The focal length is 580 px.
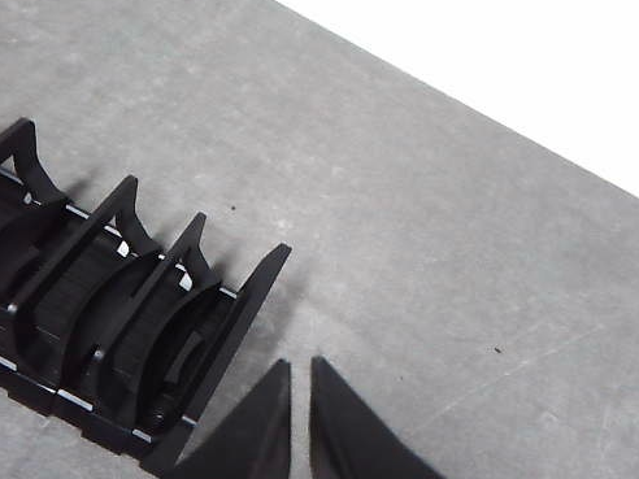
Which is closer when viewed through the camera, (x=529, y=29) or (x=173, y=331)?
(x=173, y=331)

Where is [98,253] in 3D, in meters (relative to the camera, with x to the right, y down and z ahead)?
(-0.136, 0.009, 0.355)

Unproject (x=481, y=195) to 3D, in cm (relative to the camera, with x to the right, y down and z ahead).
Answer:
(15.0, -4.1, 55.2)

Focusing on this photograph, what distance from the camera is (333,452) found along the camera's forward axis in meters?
0.087

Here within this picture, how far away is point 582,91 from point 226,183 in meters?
0.374

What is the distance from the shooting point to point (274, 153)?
48.4 centimetres

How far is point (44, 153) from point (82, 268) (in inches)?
4.14

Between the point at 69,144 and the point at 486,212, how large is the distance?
1.167ft

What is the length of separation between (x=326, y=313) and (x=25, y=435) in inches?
7.77

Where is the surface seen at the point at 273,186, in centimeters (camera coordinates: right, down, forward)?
(-3.7, -4.2, 46.2)

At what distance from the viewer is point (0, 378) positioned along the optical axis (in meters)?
0.296

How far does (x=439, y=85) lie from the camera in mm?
636

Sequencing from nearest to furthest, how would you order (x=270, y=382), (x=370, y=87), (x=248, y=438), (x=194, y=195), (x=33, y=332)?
1. (x=248, y=438)
2. (x=270, y=382)
3. (x=33, y=332)
4. (x=194, y=195)
5. (x=370, y=87)

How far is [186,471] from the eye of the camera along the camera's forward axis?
79 millimetres

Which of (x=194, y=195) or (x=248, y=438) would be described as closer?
(x=248, y=438)

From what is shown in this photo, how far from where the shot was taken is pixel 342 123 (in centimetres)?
54.1

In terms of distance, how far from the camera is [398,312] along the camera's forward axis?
43.1cm

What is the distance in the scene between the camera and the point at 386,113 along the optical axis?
0.576 meters

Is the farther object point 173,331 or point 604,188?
point 604,188

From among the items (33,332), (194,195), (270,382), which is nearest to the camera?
(270,382)

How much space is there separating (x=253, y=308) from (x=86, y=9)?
1.177 ft

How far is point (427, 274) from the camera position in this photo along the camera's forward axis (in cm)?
46.4

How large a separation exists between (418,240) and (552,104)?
243mm
